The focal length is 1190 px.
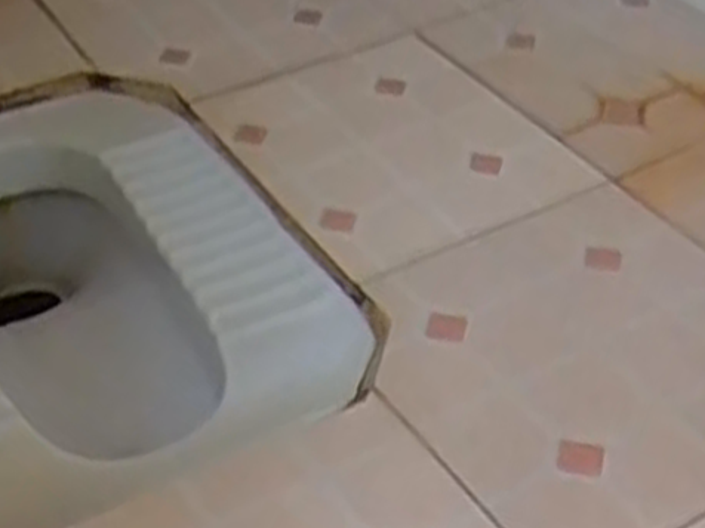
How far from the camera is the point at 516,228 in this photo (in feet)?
3.050

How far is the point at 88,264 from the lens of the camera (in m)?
1.101

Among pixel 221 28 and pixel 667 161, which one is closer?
pixel 667 161

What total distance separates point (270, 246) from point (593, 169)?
0.278 m

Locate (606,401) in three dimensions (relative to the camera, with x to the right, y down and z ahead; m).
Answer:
(0.171, 0.093, 0.800)

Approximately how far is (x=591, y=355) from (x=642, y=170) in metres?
0.245

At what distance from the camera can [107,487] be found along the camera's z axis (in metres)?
0.735

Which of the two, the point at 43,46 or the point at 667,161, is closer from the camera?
the point at 667,161

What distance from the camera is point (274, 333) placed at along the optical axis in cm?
84.9

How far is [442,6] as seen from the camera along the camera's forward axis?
3.979ft

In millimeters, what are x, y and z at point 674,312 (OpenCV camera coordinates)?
(231, 35, 856)

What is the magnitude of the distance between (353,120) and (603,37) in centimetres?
27.5

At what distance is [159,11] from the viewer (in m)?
1.194

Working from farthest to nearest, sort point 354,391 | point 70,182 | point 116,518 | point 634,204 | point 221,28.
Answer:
point 221,28, point 70,182, point 634,204, point 354,391, point 116,518

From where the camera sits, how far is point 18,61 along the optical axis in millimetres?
1125

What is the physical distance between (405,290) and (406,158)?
0.553ft

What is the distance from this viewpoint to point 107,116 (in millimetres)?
1051

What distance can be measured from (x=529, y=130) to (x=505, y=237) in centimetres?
15.2

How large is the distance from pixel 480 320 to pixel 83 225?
15.97 inches

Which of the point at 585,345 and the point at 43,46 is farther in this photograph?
the point at 43,46

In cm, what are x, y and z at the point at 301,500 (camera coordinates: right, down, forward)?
(-3.1, 14.6, 73.0)

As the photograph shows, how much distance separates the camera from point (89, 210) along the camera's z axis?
3.501 ft

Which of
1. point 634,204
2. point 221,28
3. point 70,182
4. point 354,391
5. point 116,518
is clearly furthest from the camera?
point 221,28
